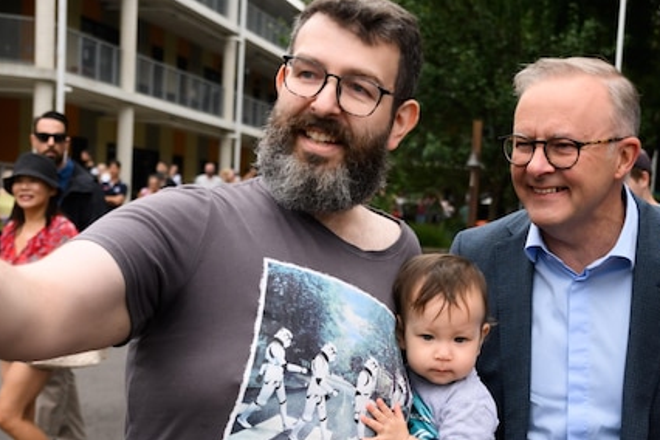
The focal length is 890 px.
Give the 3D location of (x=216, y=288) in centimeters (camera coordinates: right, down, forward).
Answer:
(-23, 14, 183)

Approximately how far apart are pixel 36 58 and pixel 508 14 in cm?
1305

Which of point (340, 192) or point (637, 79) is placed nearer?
point (340, 192)

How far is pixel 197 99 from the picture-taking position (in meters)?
36.1

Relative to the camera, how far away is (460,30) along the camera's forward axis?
797 inches

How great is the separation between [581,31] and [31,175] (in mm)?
14640

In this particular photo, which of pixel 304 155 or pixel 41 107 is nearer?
pixel 304 155

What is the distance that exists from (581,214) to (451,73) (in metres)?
17.5

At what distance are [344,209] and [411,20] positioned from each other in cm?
50

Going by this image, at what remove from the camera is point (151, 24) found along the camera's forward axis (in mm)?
35034

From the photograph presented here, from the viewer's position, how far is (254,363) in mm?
1801

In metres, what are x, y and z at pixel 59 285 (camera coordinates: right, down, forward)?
(-0.46, 0.12, 1.58)

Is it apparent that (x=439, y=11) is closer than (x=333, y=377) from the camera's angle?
No

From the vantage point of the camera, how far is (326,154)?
2.03 m

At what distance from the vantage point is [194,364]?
1.78 meters

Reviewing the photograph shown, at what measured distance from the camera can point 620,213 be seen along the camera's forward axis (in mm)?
2507

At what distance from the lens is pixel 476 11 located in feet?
65.7

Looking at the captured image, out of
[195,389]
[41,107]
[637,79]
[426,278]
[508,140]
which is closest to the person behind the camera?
[195,389]

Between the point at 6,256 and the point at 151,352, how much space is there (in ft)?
13.5

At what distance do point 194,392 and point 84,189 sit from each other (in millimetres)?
5023

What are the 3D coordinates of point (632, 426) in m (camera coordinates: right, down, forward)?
(0.78, 0.53, 2.21)

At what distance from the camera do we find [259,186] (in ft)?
6.81

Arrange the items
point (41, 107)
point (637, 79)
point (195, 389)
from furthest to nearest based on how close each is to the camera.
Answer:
point (41, 107) → point (637, 79) → point (195, 389)
